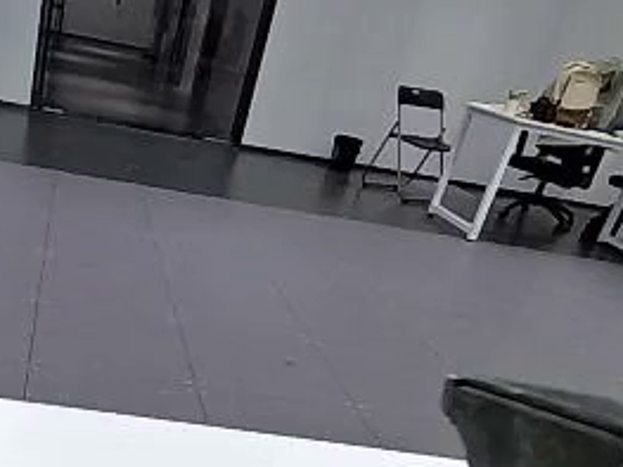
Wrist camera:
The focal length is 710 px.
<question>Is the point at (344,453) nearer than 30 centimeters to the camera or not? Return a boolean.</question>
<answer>False</answer>
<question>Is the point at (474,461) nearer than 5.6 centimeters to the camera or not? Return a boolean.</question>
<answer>False</answer>
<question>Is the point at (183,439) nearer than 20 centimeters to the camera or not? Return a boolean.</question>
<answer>False</answer>
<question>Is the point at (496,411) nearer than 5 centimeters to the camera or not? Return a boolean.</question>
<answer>False</answer>
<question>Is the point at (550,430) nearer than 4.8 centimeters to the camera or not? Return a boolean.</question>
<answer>False</answer>
